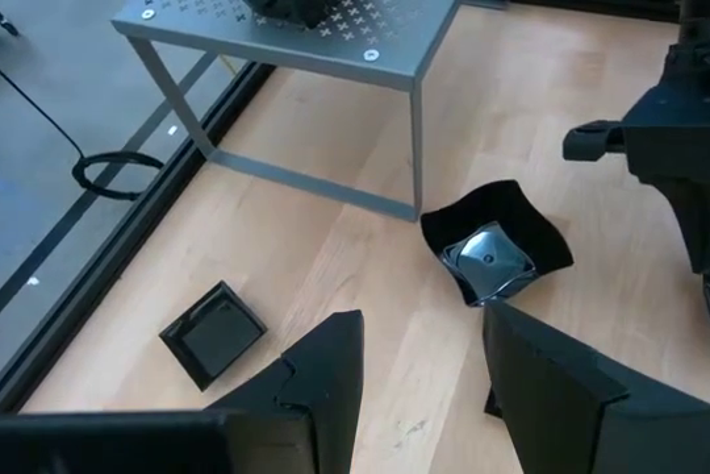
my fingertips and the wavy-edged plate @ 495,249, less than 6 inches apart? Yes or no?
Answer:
no
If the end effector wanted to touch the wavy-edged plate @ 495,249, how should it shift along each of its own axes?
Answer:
right by 3.2 inches, then down by 2.7 inches, then forward by 8.8 inches
